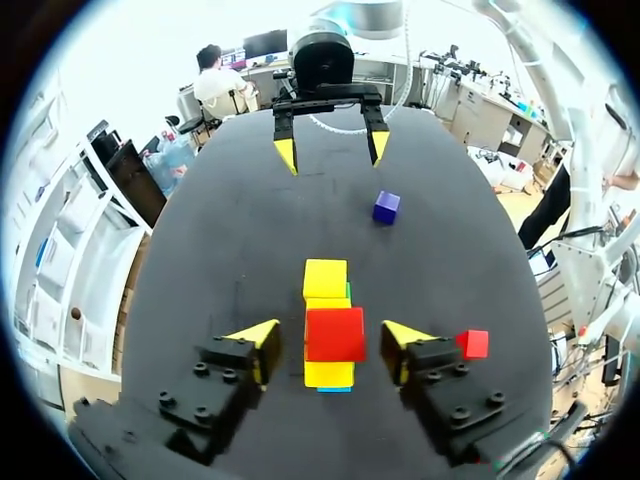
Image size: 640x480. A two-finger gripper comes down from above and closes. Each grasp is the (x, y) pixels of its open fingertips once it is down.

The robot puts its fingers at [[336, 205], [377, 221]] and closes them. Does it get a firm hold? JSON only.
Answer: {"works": false, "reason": "finger_hits_object"}

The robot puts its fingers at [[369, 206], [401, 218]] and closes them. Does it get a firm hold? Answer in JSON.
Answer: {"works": true}

